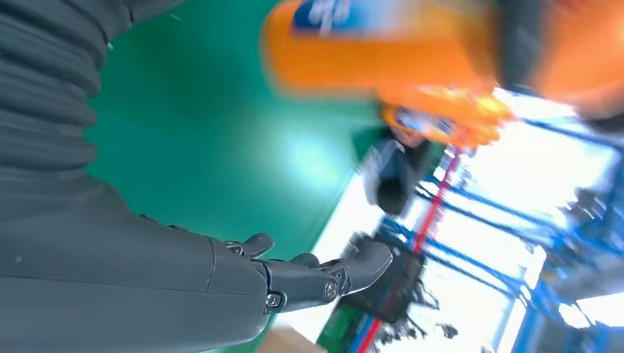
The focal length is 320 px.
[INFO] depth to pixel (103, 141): 10 inches
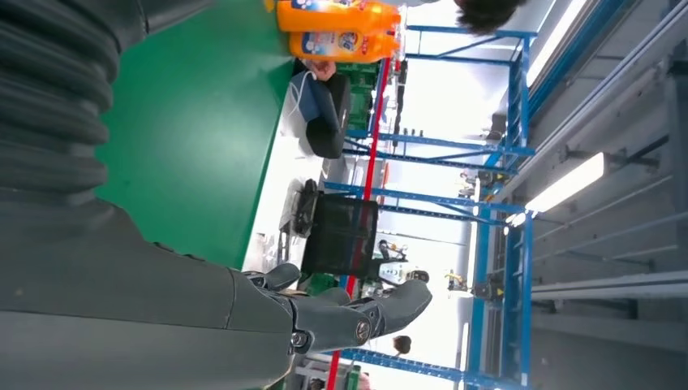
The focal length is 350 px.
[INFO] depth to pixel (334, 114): 40 inches
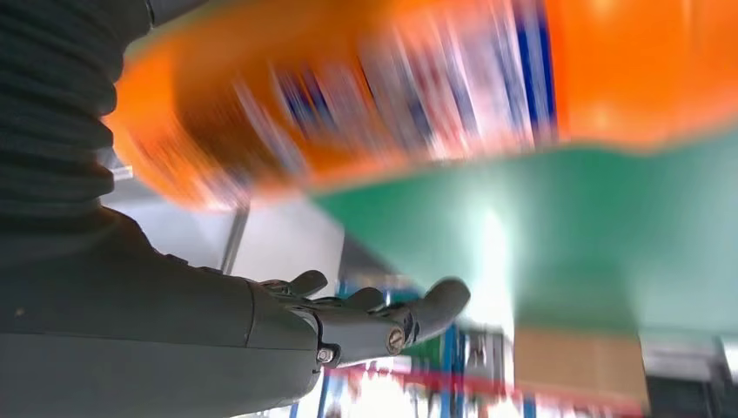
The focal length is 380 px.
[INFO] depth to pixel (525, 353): 28 inches
